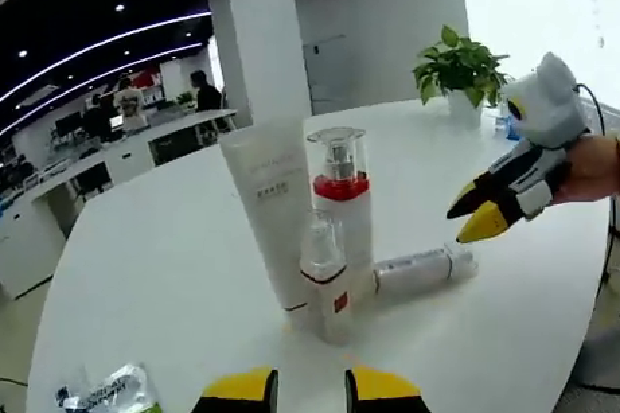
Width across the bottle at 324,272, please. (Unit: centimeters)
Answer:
3.3 centimeters
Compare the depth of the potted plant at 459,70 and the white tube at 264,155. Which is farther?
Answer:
The potted plant
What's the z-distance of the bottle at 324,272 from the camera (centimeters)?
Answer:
19.4 centimeters
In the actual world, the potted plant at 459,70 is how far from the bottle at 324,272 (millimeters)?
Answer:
981 millimeters
